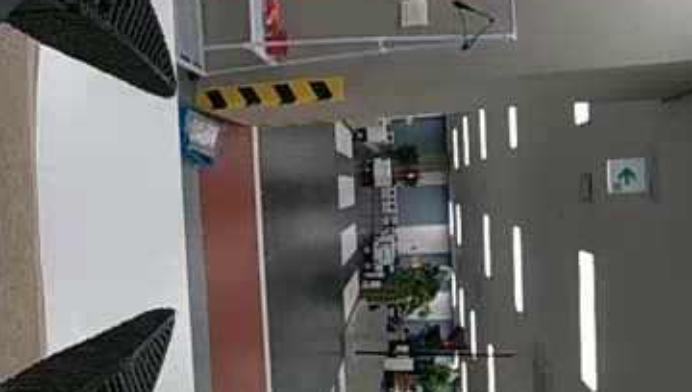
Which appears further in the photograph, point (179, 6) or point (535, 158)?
point (535, 158)

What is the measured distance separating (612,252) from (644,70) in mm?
1907

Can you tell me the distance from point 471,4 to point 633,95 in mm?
1207

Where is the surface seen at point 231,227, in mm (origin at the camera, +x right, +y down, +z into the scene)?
(-749, 209, 2714)

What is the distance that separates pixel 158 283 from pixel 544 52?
197.7 cm

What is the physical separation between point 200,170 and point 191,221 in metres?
0.334

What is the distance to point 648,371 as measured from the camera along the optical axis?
9.360ft

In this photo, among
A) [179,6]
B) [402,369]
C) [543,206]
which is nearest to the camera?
[179,6]

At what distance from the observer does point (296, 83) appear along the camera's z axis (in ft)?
6.892

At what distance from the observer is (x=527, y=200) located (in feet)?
18.449

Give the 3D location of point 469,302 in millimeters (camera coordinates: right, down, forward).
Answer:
(2920, 2523, 9813)

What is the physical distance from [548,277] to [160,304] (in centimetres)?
518.7

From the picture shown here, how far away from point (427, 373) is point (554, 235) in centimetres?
946.6

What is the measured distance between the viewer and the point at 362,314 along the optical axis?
8083 mm

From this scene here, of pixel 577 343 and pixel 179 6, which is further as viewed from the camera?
pixel 577 343

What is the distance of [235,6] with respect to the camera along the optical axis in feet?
7.002

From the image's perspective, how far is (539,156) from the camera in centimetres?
506.9

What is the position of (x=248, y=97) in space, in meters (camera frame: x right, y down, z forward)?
(-0.507, -0.515, 2.169)

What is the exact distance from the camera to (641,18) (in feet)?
6.074

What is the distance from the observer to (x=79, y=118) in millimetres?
375

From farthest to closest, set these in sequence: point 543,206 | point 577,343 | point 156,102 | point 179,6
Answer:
point 543,206, point 577,343, point 179,6, point 156,102

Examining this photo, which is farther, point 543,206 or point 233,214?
point 543,206

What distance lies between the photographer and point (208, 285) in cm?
238.2
